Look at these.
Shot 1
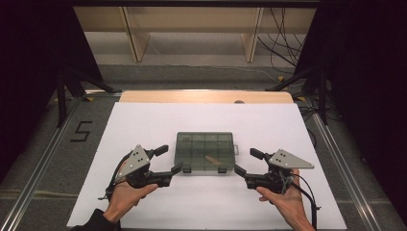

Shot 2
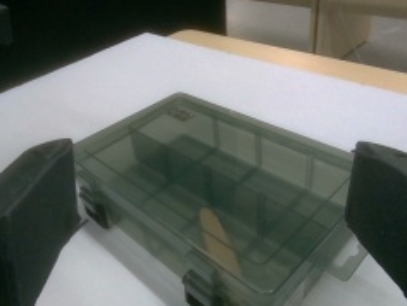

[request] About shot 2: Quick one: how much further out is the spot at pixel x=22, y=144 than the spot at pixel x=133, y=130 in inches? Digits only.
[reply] 2.6
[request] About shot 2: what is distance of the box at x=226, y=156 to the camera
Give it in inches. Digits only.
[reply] 13.9
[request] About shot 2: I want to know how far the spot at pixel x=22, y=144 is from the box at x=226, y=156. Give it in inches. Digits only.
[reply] 8.9
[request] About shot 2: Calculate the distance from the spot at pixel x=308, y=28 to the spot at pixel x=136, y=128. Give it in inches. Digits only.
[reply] 91.0
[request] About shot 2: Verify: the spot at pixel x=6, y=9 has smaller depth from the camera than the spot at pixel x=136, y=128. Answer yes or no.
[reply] Yes.
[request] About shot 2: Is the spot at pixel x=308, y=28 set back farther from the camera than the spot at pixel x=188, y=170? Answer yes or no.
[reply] Yes.
